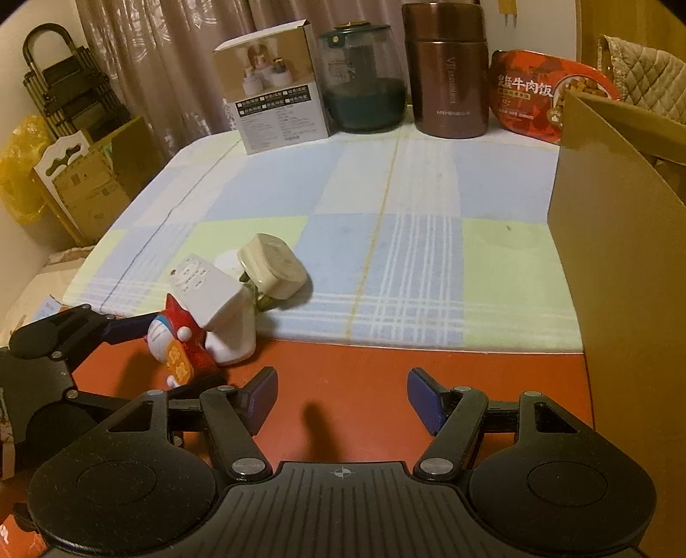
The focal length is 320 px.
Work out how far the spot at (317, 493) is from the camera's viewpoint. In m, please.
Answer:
0.051 metres
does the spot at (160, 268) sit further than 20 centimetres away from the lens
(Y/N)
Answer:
Y
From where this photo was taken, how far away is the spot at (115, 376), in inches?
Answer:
9.1 inches
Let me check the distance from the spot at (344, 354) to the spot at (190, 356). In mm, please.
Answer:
103 millimetres
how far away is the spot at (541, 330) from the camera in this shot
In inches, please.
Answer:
7.4 inches
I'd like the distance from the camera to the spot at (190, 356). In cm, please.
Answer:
19.2 centimetres
